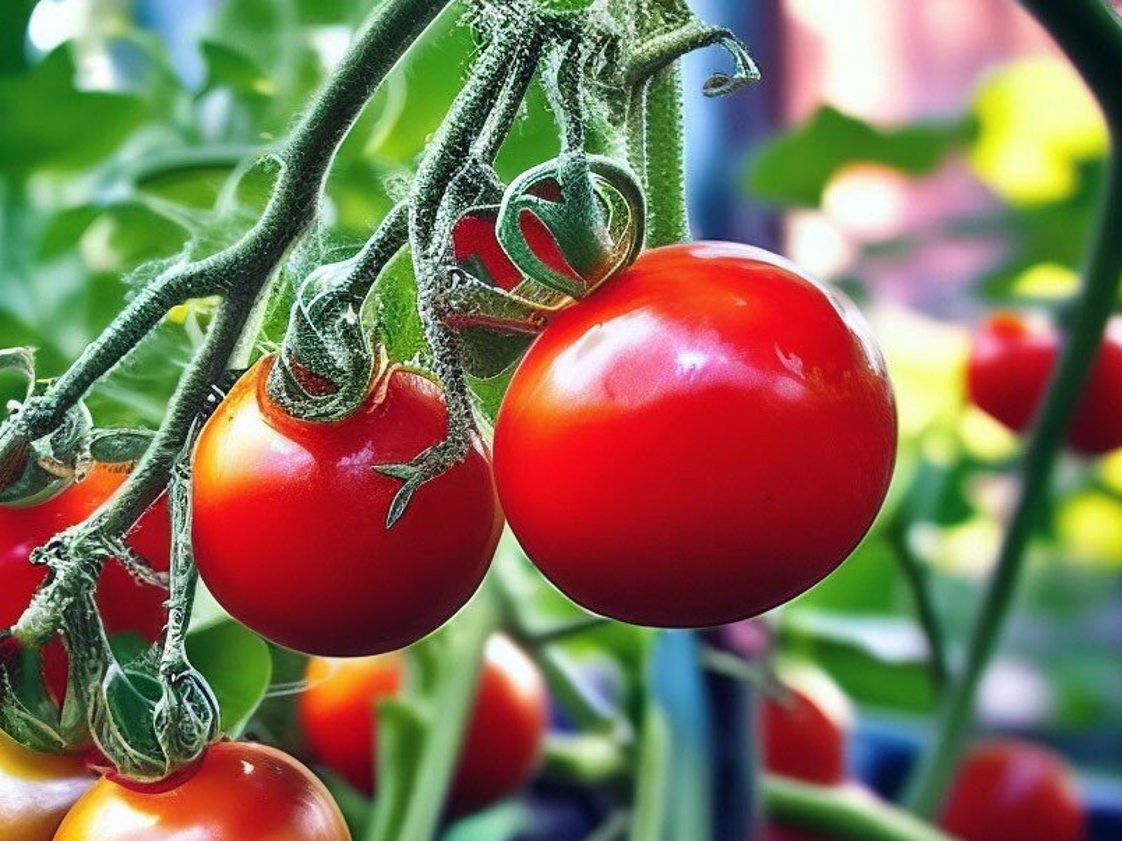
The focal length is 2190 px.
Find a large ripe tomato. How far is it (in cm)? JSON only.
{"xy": [698, 438], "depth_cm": 22.1}
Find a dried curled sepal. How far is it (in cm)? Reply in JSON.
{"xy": [7, 444], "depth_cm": 25.3}
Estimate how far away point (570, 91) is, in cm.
23.3
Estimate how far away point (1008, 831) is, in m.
0.494
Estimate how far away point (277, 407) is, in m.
0.237
